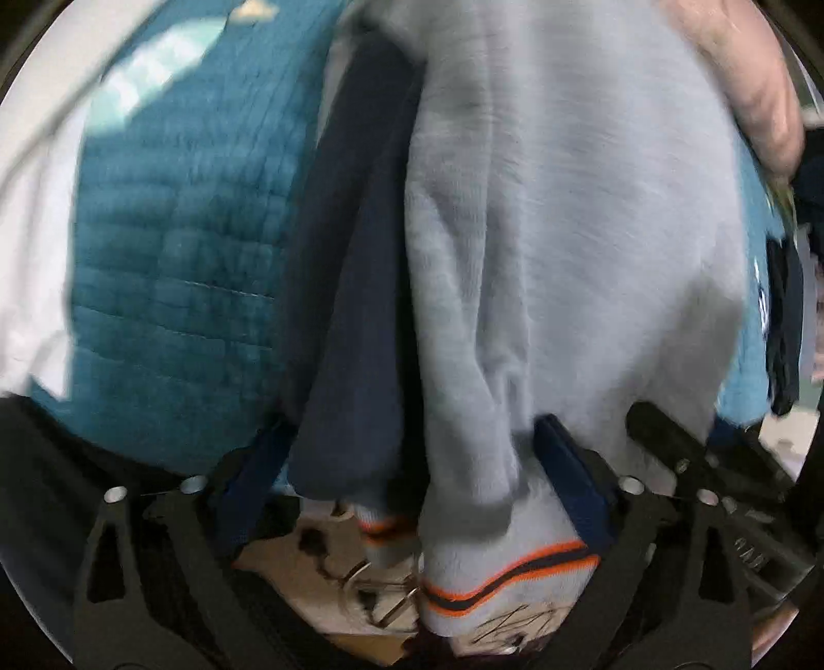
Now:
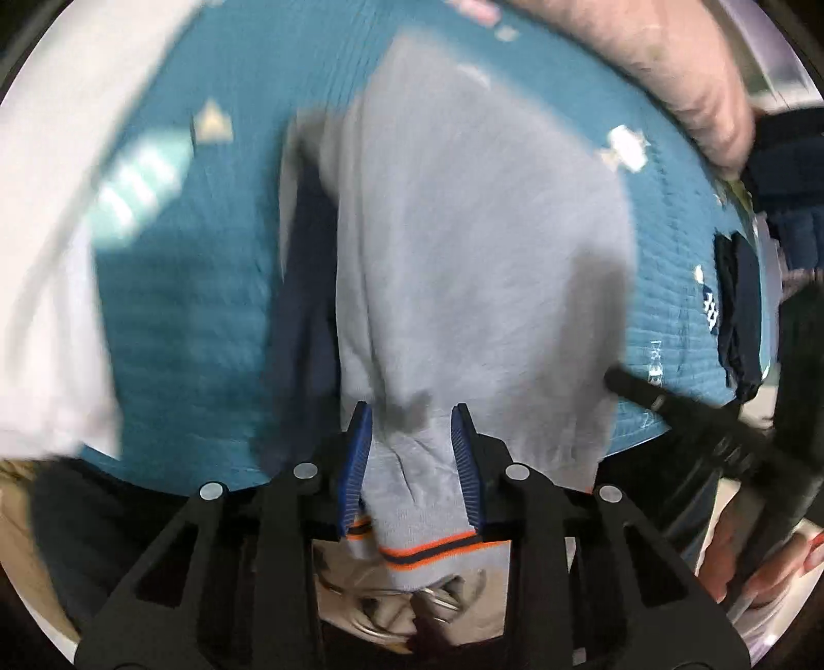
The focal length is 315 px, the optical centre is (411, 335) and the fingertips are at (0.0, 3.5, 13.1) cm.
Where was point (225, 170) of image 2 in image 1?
[261, 42]
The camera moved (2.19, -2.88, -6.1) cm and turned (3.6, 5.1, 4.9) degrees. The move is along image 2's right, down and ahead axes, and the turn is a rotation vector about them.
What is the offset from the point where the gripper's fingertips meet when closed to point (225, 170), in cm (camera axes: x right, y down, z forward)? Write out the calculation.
Same point in image 1: (261, 42)
Lens distortion: too large to triangulate
Depth by eye ≈ 15.2 cm
Right of the camera ≈ -11.6 cm
Down from the camera ≈ -10.3 cm
Offset = (right, down, depth) - fingertips = (-11.6, -10.3, 15.2) - (0.0, 3.5, 13.1) = (-11.6, -13.8, 2.1) cm
Between the fingers? no
